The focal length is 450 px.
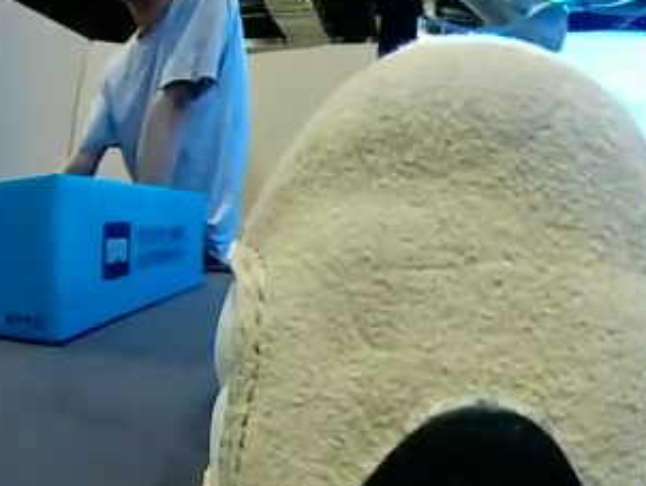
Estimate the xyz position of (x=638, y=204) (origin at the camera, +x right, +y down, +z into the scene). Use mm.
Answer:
(42, -7, 51)

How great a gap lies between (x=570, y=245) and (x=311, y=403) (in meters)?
0.04

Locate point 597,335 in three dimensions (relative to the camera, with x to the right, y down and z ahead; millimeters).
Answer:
(34, 11, 48)

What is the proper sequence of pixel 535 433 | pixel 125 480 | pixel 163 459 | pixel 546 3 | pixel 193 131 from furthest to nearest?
1. pixel 193 131
2. pixel 546 3
3. pixel 163 459
4. pixel 125 480
5. pixel 535 433

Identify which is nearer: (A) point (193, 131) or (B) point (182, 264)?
(B) point (182, 264)

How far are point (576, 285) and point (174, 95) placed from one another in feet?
3.10

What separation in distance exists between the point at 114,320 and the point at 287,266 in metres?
0.43

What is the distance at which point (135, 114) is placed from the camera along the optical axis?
949 millimetres

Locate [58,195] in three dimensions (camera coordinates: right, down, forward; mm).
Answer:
(-223, -48, 332)

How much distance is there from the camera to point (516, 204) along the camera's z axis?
2.11 inches

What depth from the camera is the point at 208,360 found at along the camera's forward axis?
1.076 ft

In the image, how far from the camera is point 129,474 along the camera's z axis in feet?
0.54

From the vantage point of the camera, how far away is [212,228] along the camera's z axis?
3.182 ft

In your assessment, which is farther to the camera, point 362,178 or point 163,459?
point 163,459

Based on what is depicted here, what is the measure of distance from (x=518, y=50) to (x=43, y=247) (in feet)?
1.25

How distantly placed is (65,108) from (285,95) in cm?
128.6

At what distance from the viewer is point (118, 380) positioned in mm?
273

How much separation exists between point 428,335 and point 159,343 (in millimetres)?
356

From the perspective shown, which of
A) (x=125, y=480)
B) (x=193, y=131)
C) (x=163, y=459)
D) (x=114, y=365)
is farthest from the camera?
(x=193, y=131)

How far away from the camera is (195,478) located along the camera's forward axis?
0.17 m

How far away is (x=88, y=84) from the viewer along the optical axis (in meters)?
2.25

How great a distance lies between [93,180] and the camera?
0.38m

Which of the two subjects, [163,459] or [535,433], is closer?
[535,433]
